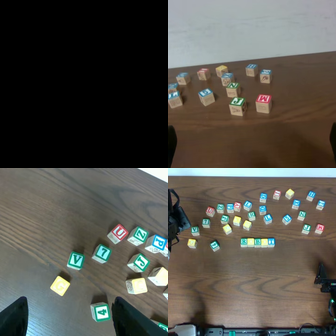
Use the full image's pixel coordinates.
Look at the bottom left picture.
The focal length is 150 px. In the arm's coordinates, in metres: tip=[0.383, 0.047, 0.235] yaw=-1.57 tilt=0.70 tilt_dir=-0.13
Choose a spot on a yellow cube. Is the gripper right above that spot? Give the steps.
Yellow cube: pixel (59, 285)
Going straight down, the gripper lands at: (56, 293)
Gap right in the picture ≈ 0.006 m
Gap up in the picture ≈ 0.016 m
Picture right, in the arm's axes = (cos(yaw), sin(yaw)) = (cos(-1.57), sin(-1.57)) = (0.001, -1.000)
Picture up, in the arm's axes = (-sin(yaw), cos(yaw)) = (1.000, 0.001)
Move = gap right × picture right + gap up × picture up = 0.006 × (0.001, -1.000) + 0.016 × (1.000, 0.001) = (0.016, -0.006) m
Goal = tip + move = (0.383, 0.047) + (0.016, -0.006) = (0.399, 0.041) m
Length of the move = √(0.016² + (-0.006)²) = 0.017 m
Lined up (within 0.02 m)? 0.017 < 0.02, so yes
